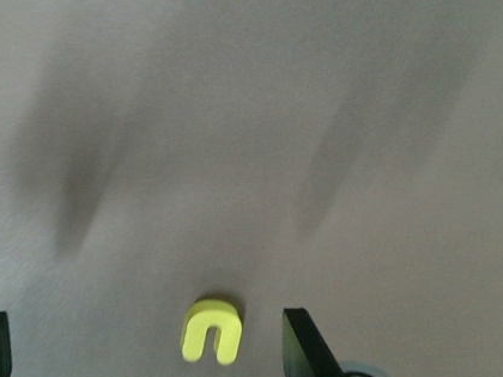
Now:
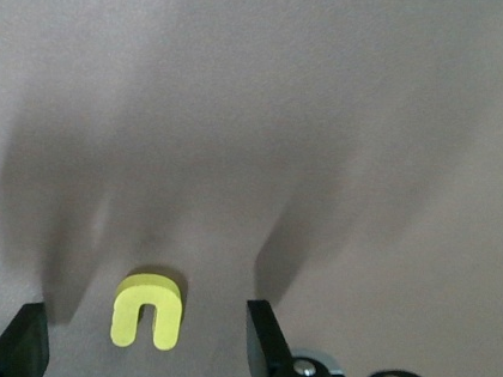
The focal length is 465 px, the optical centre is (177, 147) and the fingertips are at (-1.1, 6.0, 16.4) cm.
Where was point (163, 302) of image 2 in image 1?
[226, 324]
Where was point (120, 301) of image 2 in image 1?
[192, 323]
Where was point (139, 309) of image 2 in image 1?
[207, 330]
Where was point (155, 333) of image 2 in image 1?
[218, 350]
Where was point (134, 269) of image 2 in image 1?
[202, 295]
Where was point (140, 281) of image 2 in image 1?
[209, 307]
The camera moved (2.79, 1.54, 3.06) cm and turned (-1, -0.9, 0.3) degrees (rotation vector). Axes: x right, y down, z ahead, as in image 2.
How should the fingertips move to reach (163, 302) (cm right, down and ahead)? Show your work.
Match in image 1: (226, 324)
Lens distortion: small
Corrected for the turn = (226, 324) rotated by (1, 0.9, -0.3) degrees = (234, 315)
Parallax in x = 234 - 163 = 71 px
Pixels from centre = 234 - 177 = 57 px
Depth = (focal length * move right - pixels from centre * move ahead) / parallax = (465 * 2.79 - 57 * 3.06) / 71 = (1297.35 - 174.42) / 71 = 1122.93 / 71 = 15.8 cm
Right of the camera = (x - centre x) * depth / focal length = (163 - 177) * 15.8 / 465 = -0.5 cm
Down from the camera = (y - centre y) * depth / focal length = (302 - 147) * 15.8 / 465 = 5.3 cm
From the fingertips = (right, down, depth) - fingertips = (-0.5, 5.3, 15.8) - (-1.1, 6.0, 16.4) = (0.6, -0.7, -0.6) cm
Would closing now pinch that exact spot? yes
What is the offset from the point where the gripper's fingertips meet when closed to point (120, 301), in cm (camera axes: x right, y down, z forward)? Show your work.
Match in image 1: (192, 323)
Lens distortion: small
Corrected for the turn = (192, 323) rotated by (1, 0.9, -0.3) degrees = (200, 314)
Parallax in x = 200 - 120 = 80 px
Pixels from centre = 200 - 177 = 23 px
Depth = (focal length * move right - pixels from centre * move ahead) / parallax = (465 * 2.79 - 23 * 3.06) / 80 = (1297.35 - 70.38) / 80 = 1226.97 / 80 = 15.3 cm
Right of the camera = (x - centre x) * depth / focal length = (120 - 177) * 15.3 / 465 = -1.9 cm
Down from the camera = (y - centre y) * depth / focal length = (301 - 147) * 15.3 / 465 = 5.1 cm
From the fingertips = (right, down, depth) - fingertips = (-1.9, 5.1, 15.3) - (-1.1, 6.0, 16.4) = (-0.8, -0.9, -1.1) cm
Would closing now pinch that exact spot? yes
